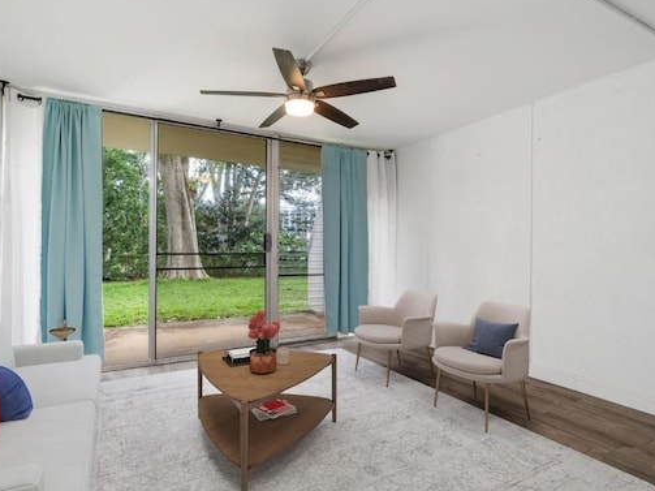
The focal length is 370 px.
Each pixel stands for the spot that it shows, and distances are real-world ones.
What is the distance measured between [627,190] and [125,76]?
4110mm

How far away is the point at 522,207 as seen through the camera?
3763mm

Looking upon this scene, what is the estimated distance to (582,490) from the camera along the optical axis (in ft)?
6.26

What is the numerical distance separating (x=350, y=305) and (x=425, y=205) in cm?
164

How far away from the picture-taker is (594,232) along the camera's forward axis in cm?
322

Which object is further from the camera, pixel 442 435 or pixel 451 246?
pixel 451 246

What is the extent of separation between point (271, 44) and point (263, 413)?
2.46 metres

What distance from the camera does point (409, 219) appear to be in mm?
5133

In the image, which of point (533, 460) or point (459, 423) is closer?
point (533, 460)

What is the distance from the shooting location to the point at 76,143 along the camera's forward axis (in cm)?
336

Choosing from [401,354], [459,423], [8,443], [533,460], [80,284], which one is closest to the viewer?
[8,443]

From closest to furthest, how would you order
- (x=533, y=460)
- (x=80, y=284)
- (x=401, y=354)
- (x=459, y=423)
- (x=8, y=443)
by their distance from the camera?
(x=8, y=443) → (x=533, y=460) → (x=459, y=423) → (x=80, y=284) → (x=401, y=354)

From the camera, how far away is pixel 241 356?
2.52 meters

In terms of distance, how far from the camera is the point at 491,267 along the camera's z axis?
404 centimetres

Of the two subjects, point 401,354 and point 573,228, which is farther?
point 401,354

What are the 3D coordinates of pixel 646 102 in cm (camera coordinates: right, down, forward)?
(242, -109, 293)

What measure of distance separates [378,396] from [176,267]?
2.83 meters

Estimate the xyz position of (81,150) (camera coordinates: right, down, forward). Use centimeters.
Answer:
(-229, -88, 337)

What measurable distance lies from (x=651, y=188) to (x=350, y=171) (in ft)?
10.0

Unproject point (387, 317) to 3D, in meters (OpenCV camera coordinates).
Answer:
(0.62, 0.75, 3.91)

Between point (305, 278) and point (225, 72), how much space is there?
280 centimetres

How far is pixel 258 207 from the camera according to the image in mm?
4659

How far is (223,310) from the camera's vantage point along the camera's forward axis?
235 inches
